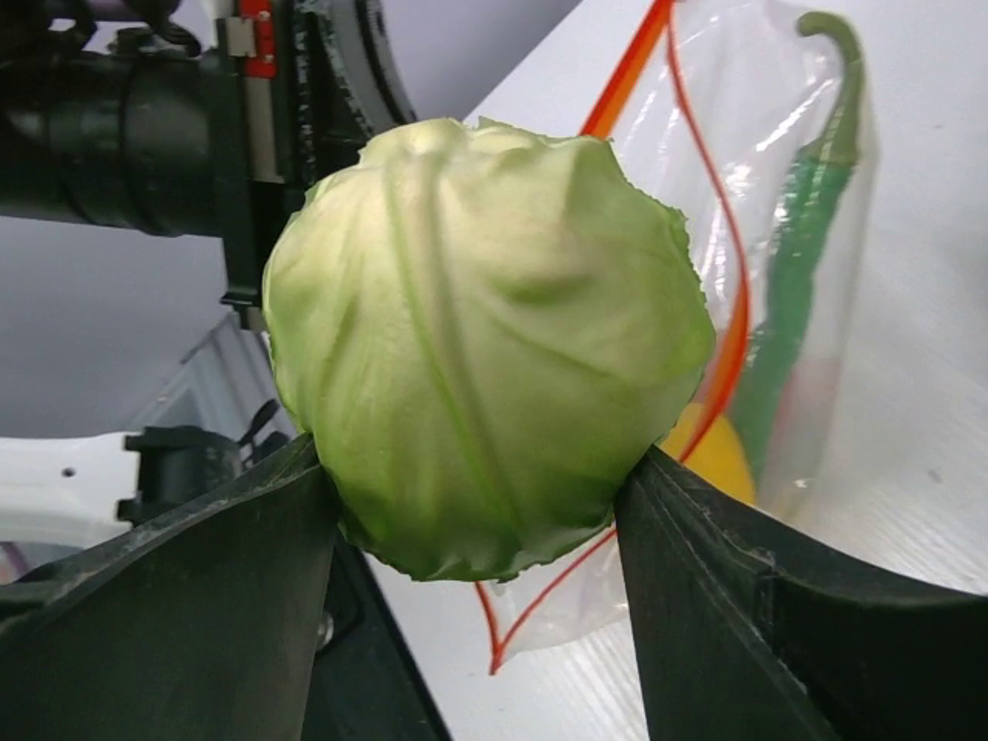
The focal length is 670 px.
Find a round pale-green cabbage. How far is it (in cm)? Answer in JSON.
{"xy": [488, 331], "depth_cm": 10.8}
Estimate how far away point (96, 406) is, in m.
0.70
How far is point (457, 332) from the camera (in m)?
0.11
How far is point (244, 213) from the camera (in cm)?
19.3
